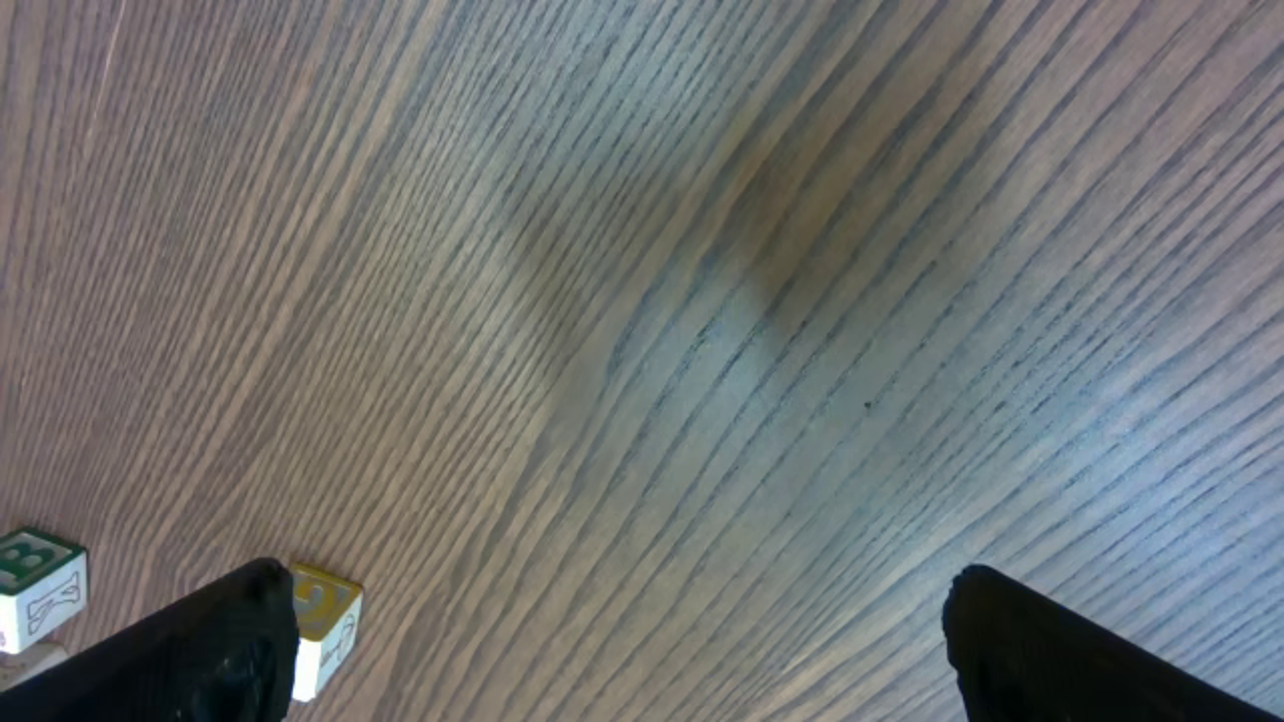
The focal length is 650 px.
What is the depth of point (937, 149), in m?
0.17
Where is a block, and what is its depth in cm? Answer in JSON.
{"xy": [43, 560], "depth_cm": 25.8}
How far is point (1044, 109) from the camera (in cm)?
16.0
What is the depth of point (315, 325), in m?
0.21
